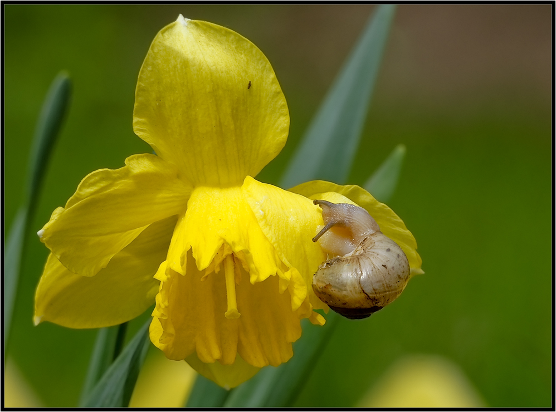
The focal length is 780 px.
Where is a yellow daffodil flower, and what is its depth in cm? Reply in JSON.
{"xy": [199, 216], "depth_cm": 14.5}
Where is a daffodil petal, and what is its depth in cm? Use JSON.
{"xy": [210, 104], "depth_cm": 14.6}
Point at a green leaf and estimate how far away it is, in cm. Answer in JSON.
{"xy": [308, 166], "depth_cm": 19.9}
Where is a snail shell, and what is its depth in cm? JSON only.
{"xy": [357, 262], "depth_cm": 14.5}
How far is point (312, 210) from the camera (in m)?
0.146
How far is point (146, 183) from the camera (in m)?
0.145
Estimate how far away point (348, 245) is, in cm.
15.5
